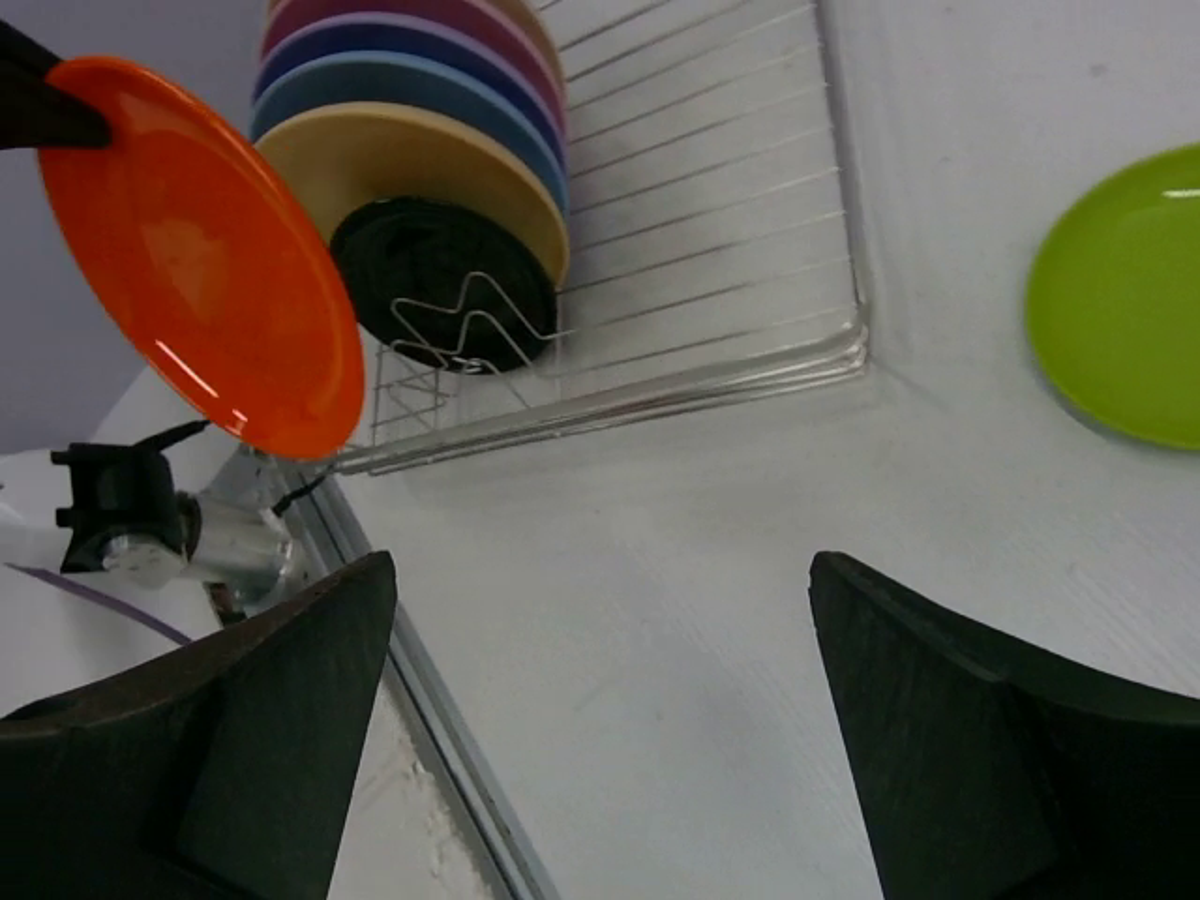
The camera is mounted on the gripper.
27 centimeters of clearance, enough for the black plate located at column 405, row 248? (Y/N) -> Y
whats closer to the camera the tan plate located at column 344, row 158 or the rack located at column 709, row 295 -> the tan plate
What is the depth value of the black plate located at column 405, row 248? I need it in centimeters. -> 45 centimeters
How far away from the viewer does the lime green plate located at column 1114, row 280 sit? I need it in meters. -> 0.36 meters
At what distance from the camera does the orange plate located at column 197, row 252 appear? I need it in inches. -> 12 inches
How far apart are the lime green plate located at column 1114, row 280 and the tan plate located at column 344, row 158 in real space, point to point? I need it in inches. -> 16 inches
